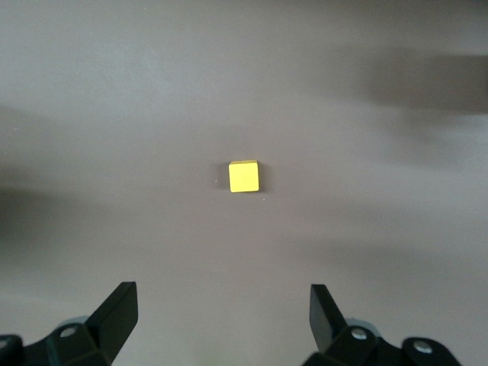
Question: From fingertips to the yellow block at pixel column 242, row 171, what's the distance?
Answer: 353 millimeters

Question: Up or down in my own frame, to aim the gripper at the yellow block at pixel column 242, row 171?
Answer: up

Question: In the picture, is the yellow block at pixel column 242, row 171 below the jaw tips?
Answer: no

